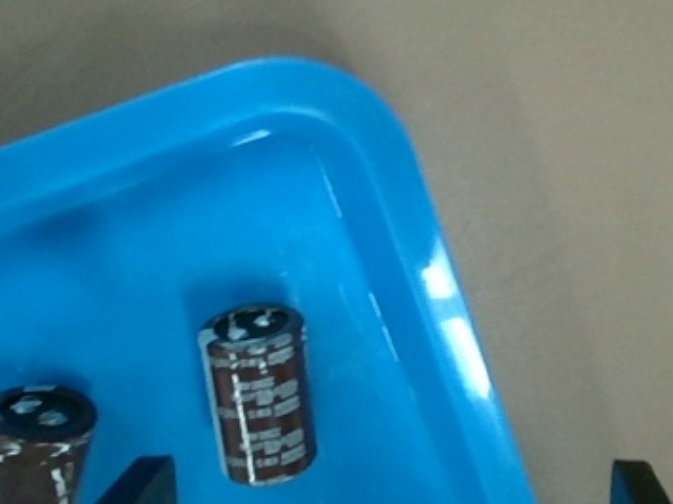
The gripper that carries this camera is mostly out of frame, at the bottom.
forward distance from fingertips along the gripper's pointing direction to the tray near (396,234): 39 millimeters
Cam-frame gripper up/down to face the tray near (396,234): up
